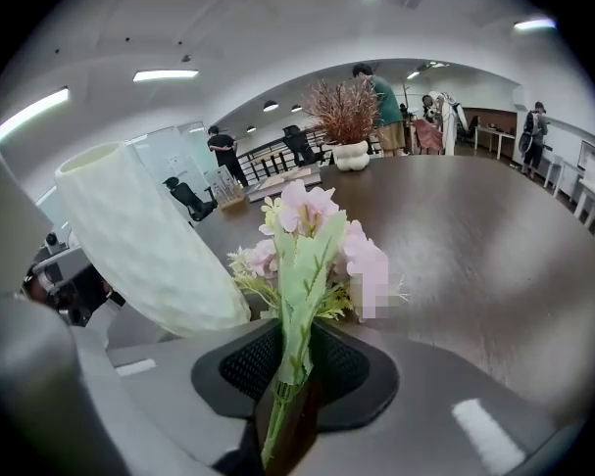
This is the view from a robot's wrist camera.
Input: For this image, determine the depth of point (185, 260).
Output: roughly 3.3 inches
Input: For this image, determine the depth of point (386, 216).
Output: roughly 8.3 inches
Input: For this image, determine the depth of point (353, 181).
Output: roughly 14.0 inches
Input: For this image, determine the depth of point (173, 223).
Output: roughly 3.2 inches
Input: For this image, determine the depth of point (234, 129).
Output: roughly 158.8 inches
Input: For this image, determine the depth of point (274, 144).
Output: roughly 159.4 inches
